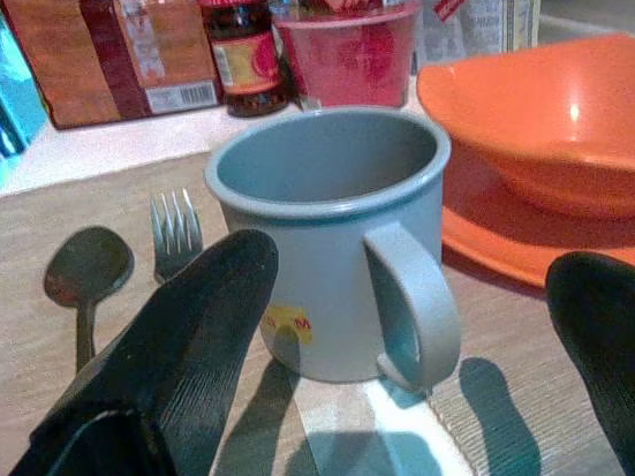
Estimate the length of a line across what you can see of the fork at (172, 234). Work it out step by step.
Physical size ≈ 2.8 cm
Edge pixels: (152, 236), (201, 233)
Apparent size = sqrt((201 - 152)^2 + (236 - 233)^2) = 49 px
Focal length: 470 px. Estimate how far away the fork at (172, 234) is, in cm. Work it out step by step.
Distance from the camera = focal length * physical size / apparent size = 470 * 2.8 / 49 = 26.9 cm
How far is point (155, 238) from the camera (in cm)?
26.4
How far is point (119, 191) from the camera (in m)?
0.322
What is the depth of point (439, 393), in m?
0.171
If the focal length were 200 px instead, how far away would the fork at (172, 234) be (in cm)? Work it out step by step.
Distance from the camera = focal length * physical size / apparent size = 200 * 2.8 / 49 = 11.4 cm
